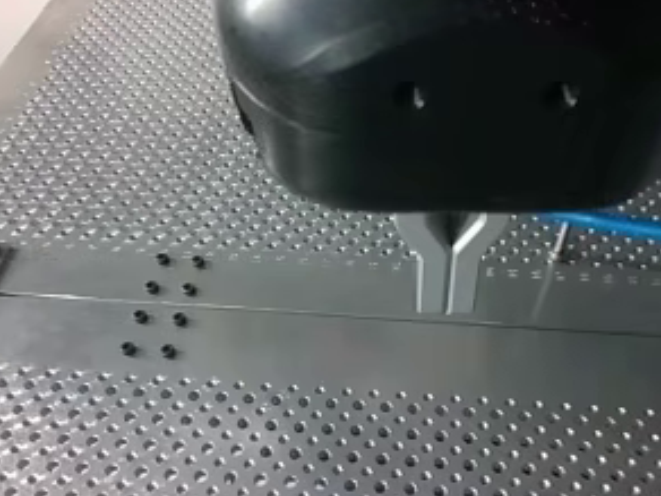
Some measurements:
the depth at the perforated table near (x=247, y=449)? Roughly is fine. 48 centimeters
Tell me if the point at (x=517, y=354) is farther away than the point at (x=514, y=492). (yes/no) yes
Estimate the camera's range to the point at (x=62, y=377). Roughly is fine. 53 centimeters
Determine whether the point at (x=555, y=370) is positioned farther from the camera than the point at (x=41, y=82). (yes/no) no
